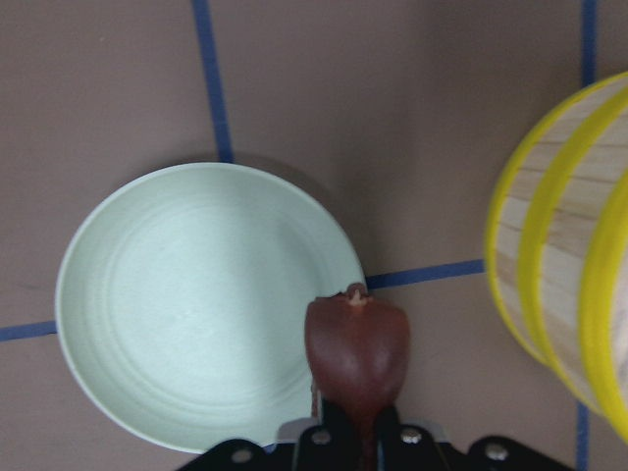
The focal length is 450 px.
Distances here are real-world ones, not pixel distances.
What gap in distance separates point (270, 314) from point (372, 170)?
0.403 ft

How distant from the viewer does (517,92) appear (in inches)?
11.73

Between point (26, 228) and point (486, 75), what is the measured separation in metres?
0.321

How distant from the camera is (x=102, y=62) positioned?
284 millimetres

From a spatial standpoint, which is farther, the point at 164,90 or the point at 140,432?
the point at 140,432

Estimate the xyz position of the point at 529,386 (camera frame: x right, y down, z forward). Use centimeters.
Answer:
(16.0, 11.5, 34.4)

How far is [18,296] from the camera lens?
1.028 ft

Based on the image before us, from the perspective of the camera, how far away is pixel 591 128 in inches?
9.23

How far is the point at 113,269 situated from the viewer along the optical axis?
30.4 cm

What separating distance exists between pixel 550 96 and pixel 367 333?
0.805 ft

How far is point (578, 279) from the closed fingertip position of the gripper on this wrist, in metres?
0.121

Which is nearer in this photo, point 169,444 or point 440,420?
point 169,444

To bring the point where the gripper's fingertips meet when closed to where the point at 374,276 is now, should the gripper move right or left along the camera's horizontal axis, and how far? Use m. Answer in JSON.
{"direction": "right", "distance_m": 0.028}

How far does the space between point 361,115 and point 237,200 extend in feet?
0.323

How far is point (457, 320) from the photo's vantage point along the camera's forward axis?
0.330 metres

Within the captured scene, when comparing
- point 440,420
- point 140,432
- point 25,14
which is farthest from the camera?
point 440,420

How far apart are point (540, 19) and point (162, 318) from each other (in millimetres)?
320

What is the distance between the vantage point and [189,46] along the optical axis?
284 mm

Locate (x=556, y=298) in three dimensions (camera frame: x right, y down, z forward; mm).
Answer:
(117, 32, 223)

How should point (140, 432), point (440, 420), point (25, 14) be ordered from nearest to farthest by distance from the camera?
point (25, 14), point (140, 432), point (440, 420)

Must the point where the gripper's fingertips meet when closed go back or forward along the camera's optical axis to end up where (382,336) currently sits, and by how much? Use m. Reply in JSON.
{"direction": "back", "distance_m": 0.024}

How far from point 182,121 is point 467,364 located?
26.6cm

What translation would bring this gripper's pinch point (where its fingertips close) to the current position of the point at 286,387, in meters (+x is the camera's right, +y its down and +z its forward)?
(-0.035, 0.052, 0.167)

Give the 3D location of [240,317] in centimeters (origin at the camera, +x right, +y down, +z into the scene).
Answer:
(-5.5, 5.8, 32.0)

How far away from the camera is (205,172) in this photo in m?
0.280

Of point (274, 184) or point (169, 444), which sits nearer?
point (274, 184)

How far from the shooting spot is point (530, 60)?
0.965 feet
